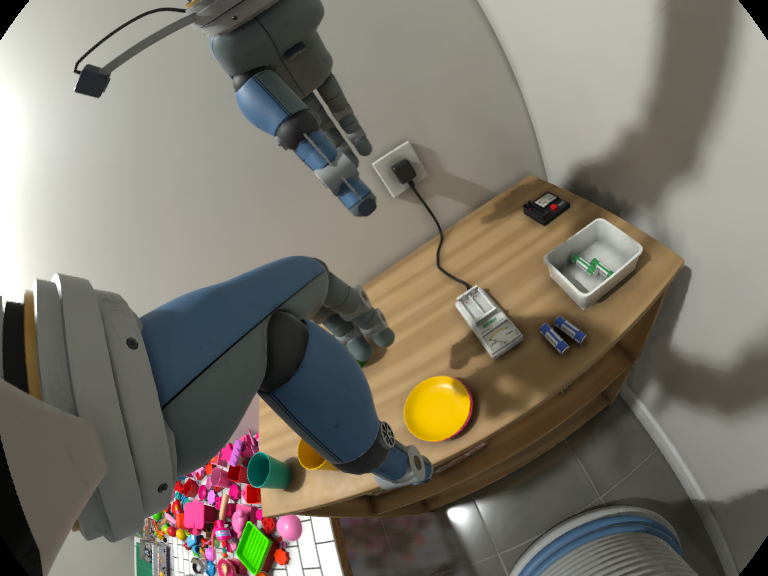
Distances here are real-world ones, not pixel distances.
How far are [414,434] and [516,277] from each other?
0.284 metres

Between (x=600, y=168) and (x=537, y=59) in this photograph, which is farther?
(x=600, y=168)

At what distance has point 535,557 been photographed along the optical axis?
417 mm

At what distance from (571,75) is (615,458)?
3.643ft

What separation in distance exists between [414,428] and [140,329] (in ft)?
1.104

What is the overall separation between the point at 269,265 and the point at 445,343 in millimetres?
323

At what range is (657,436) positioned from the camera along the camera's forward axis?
492 millimetres

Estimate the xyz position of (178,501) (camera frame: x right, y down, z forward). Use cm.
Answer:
(-98.5, 102.4, 76.6)

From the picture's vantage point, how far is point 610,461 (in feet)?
1.924

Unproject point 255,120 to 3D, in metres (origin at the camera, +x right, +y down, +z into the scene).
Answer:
(-0.113, -0.147, 0.192)

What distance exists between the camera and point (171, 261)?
46.5 centimetres

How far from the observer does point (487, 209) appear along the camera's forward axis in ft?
1.828

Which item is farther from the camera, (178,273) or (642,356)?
(642,356)

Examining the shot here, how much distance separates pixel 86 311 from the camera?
40mm

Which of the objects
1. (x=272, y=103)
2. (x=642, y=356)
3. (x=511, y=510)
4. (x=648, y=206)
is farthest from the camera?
(x=511, y=510)

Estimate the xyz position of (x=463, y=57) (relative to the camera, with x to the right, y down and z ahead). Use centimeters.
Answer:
(15.4, -44.6, 38.5)

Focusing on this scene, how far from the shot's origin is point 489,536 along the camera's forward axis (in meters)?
0.644

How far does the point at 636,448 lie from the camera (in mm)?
549

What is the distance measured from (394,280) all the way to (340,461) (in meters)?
0.463

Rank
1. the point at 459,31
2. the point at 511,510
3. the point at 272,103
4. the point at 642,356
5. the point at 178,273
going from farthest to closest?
1. the point at 511,510
2. the point at 642,356
3. the point at 178,273
4. the point at 459,31
5. the point at 272,103

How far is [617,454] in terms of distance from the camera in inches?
23.03

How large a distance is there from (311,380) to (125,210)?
1.953ft

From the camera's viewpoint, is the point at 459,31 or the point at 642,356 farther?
the point at 642,356
